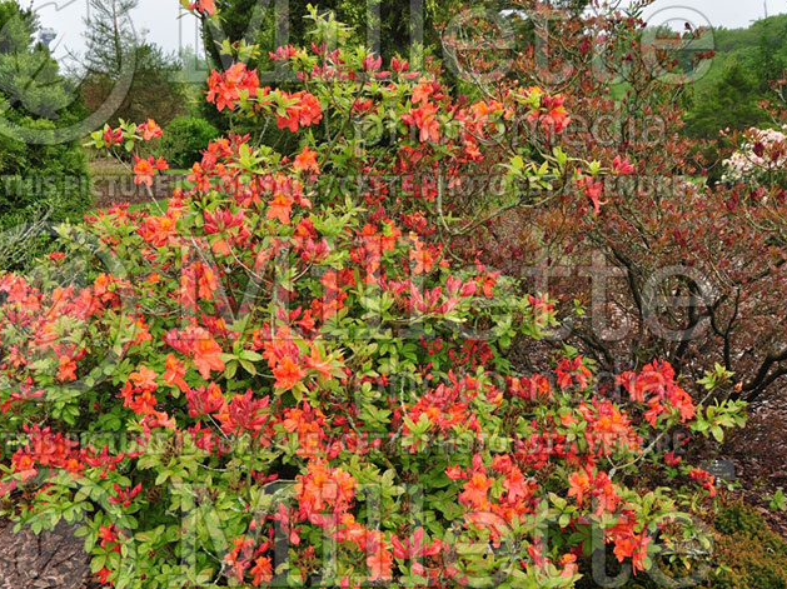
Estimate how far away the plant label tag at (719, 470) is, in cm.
310.9
